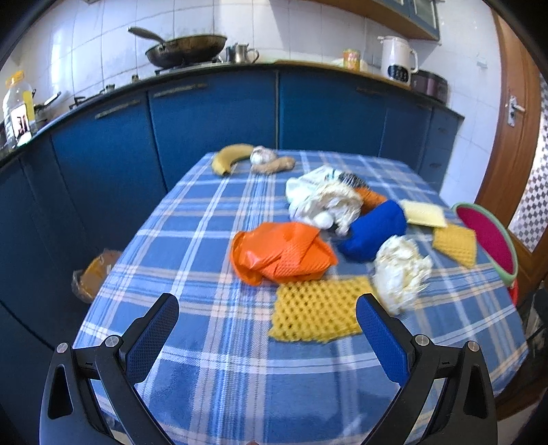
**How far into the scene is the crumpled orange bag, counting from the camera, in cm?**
17.3 centimetres.

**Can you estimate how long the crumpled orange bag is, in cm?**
9.5 centimetres.

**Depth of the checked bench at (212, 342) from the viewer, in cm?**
15.1 centimetres.

